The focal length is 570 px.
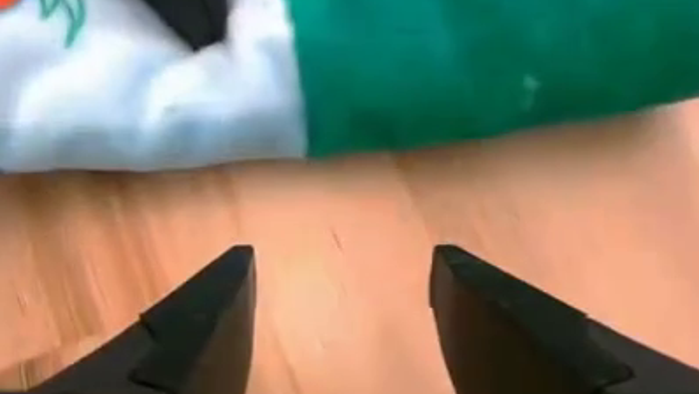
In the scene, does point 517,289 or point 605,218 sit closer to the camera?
point 517,289

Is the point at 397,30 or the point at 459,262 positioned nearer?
the point at 459,262

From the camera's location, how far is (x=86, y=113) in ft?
0.436

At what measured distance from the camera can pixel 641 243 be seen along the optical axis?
166mm

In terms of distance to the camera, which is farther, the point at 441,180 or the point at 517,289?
the point at 441,180

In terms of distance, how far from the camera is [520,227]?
6.41 inches

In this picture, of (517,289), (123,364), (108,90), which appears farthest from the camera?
(108,90)

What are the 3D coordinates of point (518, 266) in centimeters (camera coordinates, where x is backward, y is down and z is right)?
(-15.9, 1.9, 4.5)

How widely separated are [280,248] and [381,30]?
6.3 centimetres

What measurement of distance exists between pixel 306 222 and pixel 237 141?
0.095ft

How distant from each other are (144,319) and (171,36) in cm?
9.4

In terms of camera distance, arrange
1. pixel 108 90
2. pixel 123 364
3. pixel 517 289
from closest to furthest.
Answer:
pixel 123 364
pixel 517 289
pixel 108 90

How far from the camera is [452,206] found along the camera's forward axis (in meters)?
0.163

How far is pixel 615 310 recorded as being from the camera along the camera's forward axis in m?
0.158

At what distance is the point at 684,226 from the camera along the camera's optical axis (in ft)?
0.556

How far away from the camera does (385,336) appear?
0.485 ft

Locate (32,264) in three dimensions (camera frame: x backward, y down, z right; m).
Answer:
(-0.143, 0.018, -0.084)

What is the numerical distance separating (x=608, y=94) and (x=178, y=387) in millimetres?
141

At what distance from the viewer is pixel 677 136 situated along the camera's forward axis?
18.0cm

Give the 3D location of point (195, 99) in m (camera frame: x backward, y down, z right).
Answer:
(-0.140, -0.025, -0.039)

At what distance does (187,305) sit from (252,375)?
71 millimetres

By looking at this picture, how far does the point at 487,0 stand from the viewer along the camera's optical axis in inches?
5.69

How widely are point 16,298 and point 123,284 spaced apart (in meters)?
0.027
